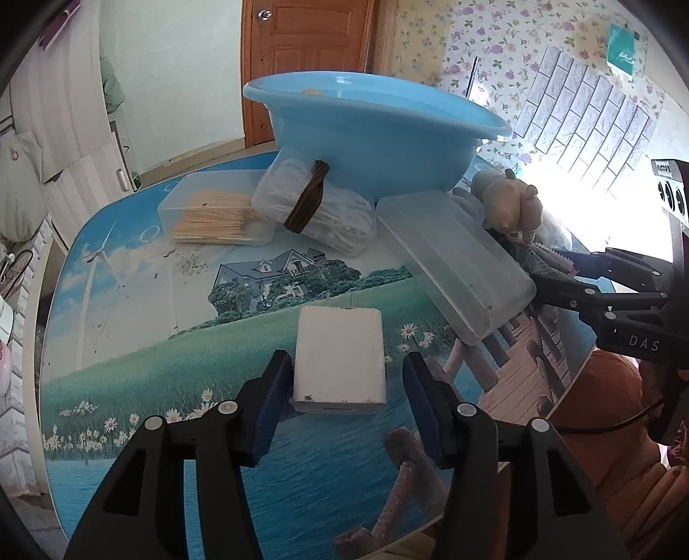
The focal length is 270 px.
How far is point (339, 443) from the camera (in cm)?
10.4
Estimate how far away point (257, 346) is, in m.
0.130
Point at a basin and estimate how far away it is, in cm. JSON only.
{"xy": [379, 138], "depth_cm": 14.3}
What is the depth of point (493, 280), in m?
0.134
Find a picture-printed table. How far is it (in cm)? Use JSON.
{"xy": [129, 345], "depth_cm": 11.8}
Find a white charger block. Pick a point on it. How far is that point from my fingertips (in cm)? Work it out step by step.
Where the fingertips would meet: pixel (345, 357), depth ≈ 13.1 cm
White charger block: pixel (340, 358), depth ≈ 10.6 cm
Forward = object depth − fingertip depth = 10.6 − 13.1 = -2.5 cm
Right of the fingertips ≈ -0.2 cm
Down from the fingertips ≈ -0.6 cm
Distance = √(forward² + right² + down²) = √((-2.5)² + (-0.2)² + (-0.6)²) = 2.6 cm
